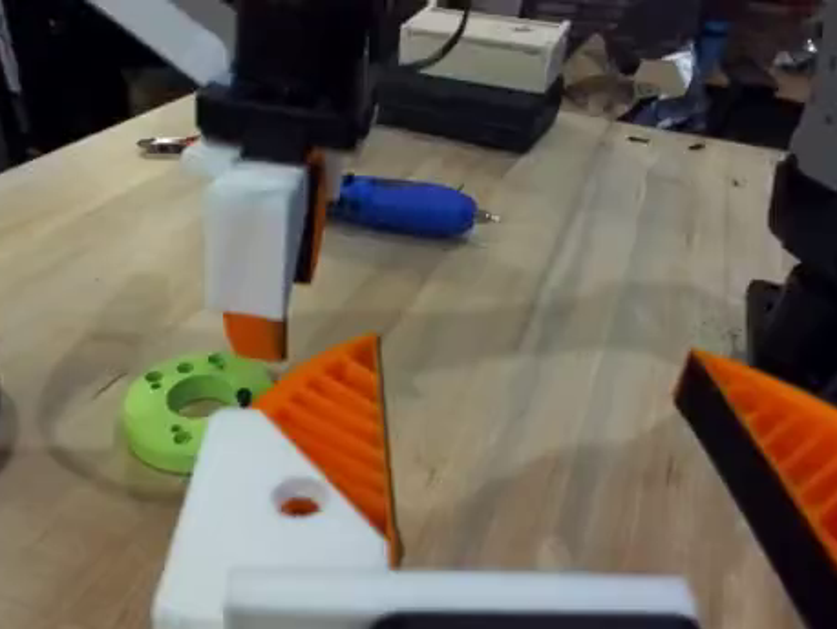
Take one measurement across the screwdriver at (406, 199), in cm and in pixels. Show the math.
Real size ≈ 4.7 cm
Edges: (402, 233), (409, 180)
Size in the image = √((409 − 402)² + (233 − 180)²) = 53 px
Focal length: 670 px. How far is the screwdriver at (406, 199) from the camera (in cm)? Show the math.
Distance = focal length × real size ÷ size in the image = 670 × 4.7 ÷ 53 = 59.4 cm
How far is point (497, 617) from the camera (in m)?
0.097
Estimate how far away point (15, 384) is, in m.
0.419
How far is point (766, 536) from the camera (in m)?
0.159
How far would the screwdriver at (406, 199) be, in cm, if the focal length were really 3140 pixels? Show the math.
Distance = focal length × real size ÷ size in the image = 3140 × 4.7 ÷ 53 = 278.5 cm
